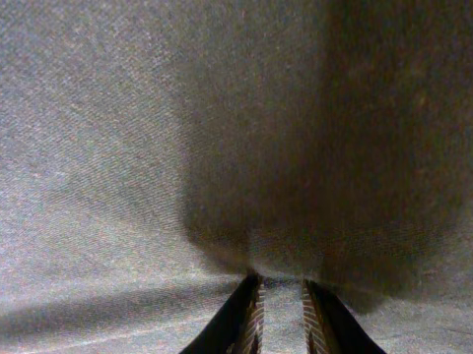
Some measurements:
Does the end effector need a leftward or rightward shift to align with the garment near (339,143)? right
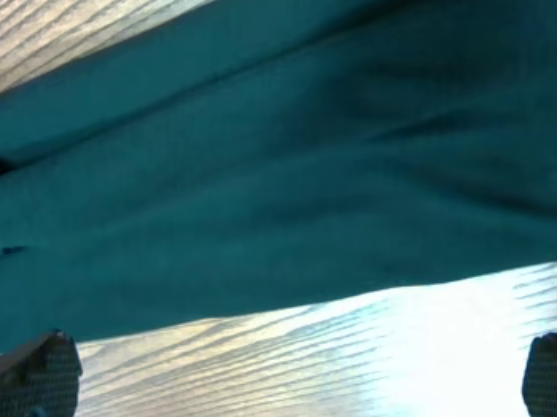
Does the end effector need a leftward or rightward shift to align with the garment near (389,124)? right
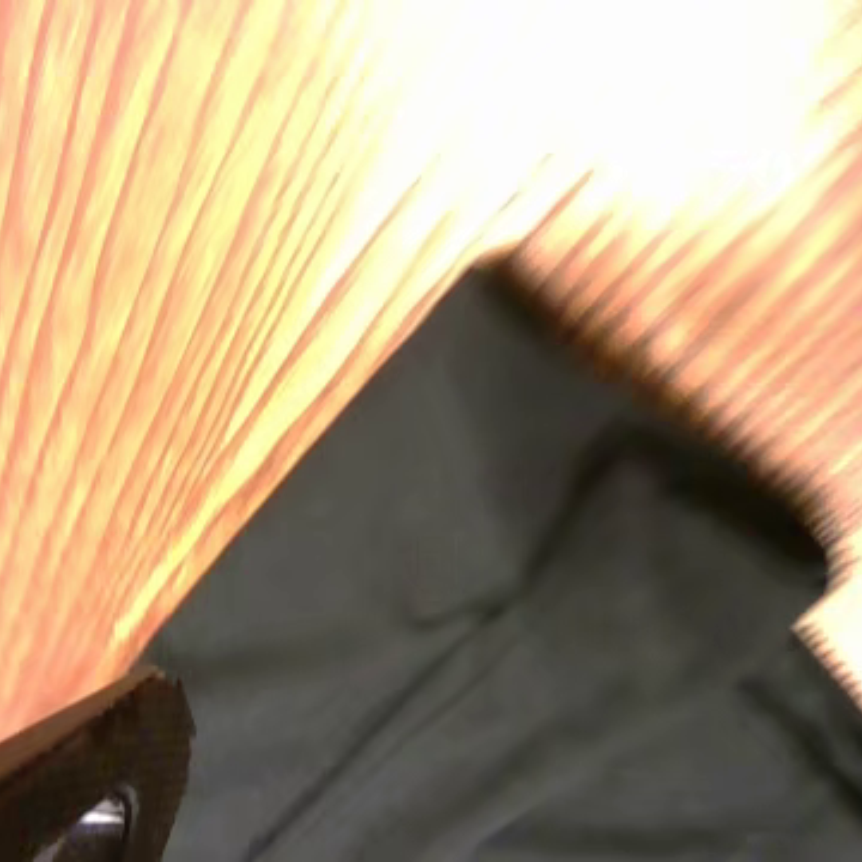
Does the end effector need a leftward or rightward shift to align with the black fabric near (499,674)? left
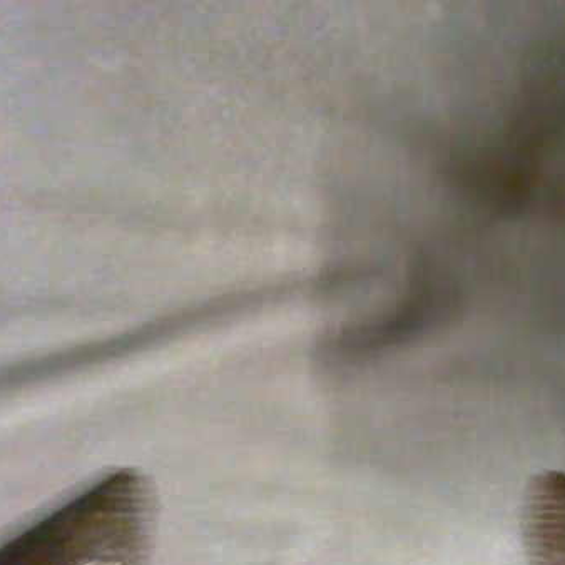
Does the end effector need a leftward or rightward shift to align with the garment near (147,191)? left
